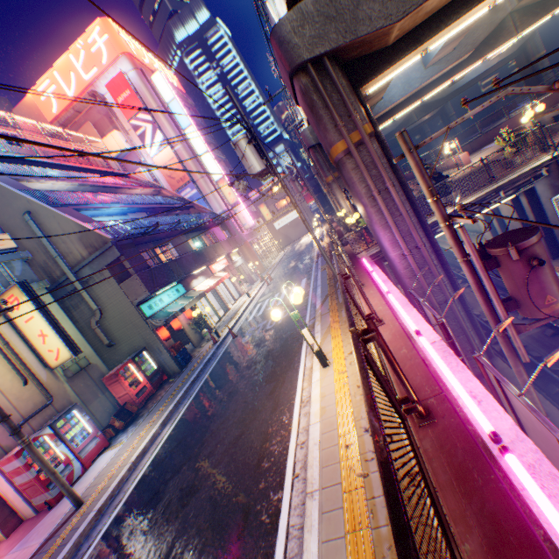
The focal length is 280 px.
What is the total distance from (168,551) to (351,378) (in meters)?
4.61

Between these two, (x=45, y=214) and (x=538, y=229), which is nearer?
(x=538, y=229)

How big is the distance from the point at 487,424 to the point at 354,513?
81.1 inches

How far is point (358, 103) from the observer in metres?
9.91

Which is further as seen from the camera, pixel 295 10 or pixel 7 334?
pixel 7 334

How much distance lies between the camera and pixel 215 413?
8.71 metres

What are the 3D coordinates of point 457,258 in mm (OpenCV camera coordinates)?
(3552, -426, 5581)

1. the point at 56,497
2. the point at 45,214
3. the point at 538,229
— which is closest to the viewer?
the point at 538,229

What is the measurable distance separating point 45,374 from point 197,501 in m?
9.13

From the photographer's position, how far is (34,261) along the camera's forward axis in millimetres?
14412

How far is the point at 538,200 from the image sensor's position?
49.7 feet

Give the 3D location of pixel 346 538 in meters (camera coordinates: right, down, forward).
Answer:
(0.82, 3.14, 3.40)

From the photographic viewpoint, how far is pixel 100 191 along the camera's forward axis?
73.6 feet

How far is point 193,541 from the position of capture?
4902 millimetres

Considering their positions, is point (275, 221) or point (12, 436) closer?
point (12, 436)

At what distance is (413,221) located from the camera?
10639mm

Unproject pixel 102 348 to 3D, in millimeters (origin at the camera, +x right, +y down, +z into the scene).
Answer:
(-9581, 3740, 15230)

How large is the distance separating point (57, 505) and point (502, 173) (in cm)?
2143

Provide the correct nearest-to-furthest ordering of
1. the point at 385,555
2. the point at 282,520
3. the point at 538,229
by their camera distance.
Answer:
1. the point at 385,555
2. the point at 282,520
3. the point at 538,229

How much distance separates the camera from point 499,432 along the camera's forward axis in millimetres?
3278

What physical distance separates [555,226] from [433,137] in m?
3.10

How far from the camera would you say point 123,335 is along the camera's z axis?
14.8m

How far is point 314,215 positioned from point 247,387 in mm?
51829
